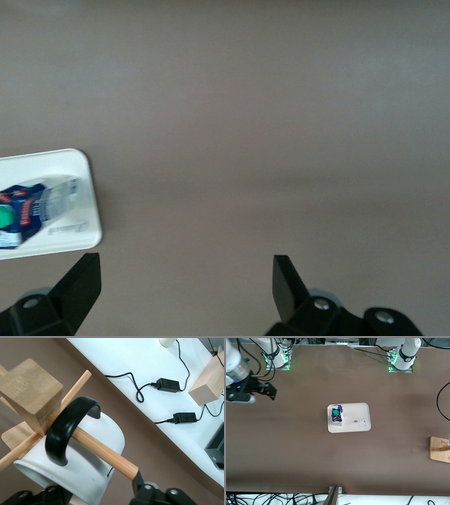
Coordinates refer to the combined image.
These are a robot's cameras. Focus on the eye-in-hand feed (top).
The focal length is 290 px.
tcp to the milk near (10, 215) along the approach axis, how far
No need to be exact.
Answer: 27cm in the pointing direction.
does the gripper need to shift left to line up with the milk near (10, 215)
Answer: yep
